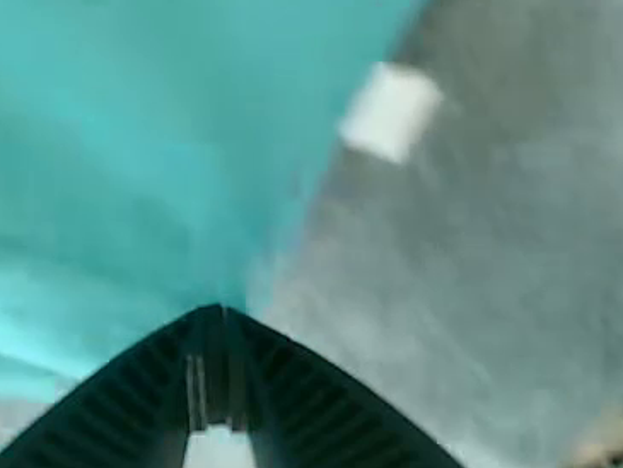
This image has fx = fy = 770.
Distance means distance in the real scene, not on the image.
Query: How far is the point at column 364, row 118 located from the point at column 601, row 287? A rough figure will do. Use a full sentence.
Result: The point at column 364, row 118 and the point at column 601, row 287 are 7 cm apart.
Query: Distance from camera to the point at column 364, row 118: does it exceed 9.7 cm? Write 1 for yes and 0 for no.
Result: 1
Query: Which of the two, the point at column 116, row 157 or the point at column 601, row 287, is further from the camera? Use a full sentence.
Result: Between the point at column 116, row 157 and the point at column 601, row 287, the one lying at greater depth is the point at column 601, row 287.
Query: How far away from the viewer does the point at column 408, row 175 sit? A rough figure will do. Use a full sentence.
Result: Seen from the camera, the point at column 408, row 175 lies at a depth of 14 cm.
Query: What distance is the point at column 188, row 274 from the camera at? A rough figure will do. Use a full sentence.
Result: In camera coordinates, the point at column 188, row 274 has a depth of 13 cm.
